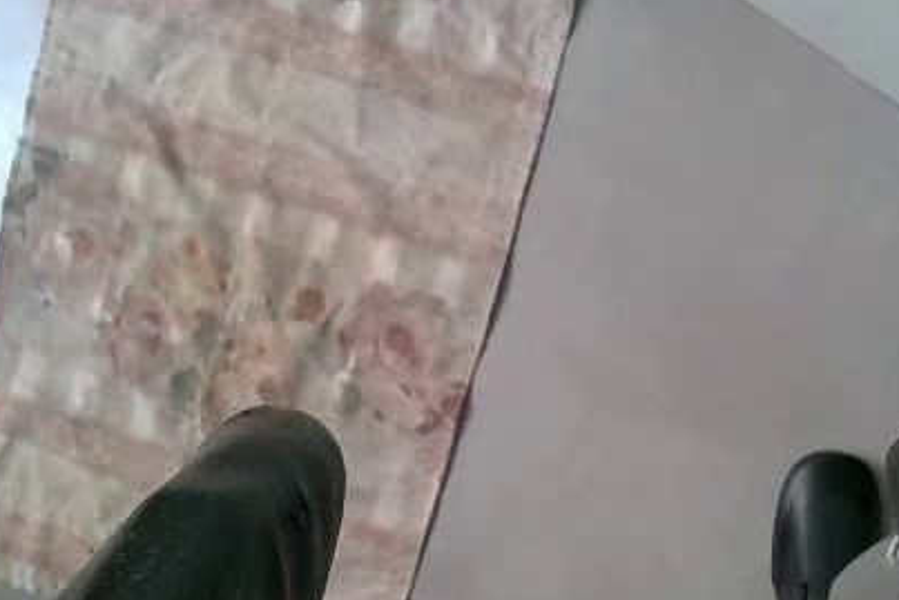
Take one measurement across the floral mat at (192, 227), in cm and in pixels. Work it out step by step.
Actual size ≈ 38.1 cm
Edge pixels: (12, 178), (492, 309)
Size in pixels = √((492 − 12)² + (309 − 178)²) = 498 px
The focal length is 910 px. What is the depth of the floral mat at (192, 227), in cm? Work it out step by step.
Distance from the camera = focal length × actual size ÷ size in pixels = 910 × 38.1 ÷ 498 = 69.6 cm
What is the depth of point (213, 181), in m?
0.659
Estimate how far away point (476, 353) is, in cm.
65.1
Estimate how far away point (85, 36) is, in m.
0.663
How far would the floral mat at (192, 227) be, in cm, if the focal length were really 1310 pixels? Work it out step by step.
Distance from the camera = focal length × actual size ÷ size in pixels = 1310 × 38.1 ÷ 498 = 100.2 cm
